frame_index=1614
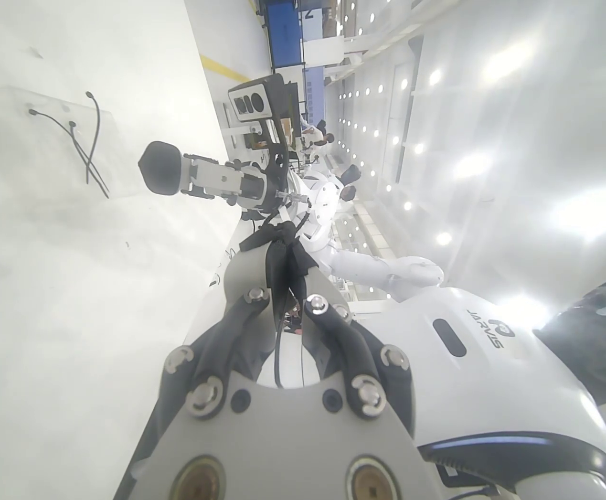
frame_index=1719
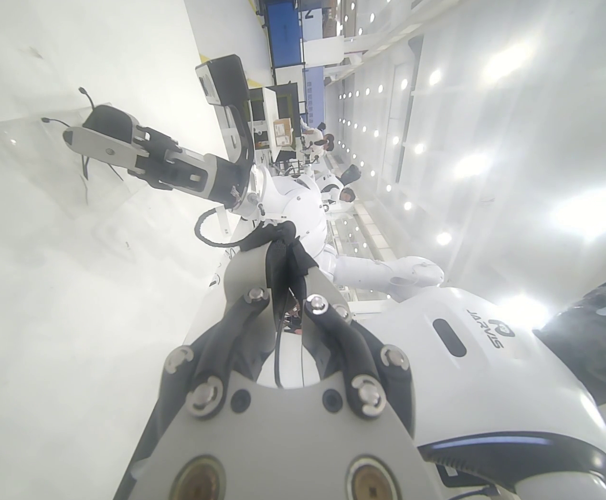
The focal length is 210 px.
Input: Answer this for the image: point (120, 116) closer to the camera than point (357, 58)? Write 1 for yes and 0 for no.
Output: 1
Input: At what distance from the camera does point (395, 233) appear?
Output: About 5.44 metres.
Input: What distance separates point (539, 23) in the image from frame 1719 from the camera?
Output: Maybe 2.89 metres.
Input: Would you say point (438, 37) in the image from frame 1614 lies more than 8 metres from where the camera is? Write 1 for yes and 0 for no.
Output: 0
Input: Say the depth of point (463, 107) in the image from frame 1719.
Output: Depth: 3.87 metres.
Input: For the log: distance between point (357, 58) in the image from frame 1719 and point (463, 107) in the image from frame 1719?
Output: It comes to 3.33 metres.
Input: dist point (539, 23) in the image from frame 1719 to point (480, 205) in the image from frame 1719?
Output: Estimated: 2.34 metres.
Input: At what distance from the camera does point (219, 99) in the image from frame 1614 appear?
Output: Somewhere near 2.26 metres.
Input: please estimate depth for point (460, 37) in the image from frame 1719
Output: 3.77 metres.
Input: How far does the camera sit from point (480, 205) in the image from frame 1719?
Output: Maybe 3.84 metres.
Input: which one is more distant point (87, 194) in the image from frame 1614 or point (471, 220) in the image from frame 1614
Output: point (471, 220) in the image from frame 1614
